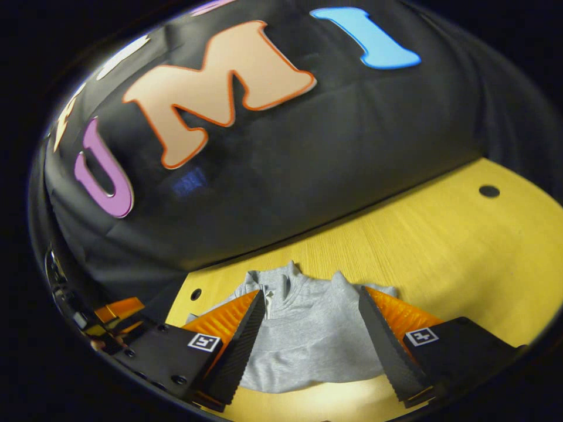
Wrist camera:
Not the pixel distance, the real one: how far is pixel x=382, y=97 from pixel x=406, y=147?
130 millimeters.
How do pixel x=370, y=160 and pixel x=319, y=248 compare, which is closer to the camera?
Pixel x=370, y=160.
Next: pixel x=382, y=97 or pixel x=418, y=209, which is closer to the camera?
Pixel x=382, y=97.
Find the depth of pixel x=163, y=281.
568 millimeters.
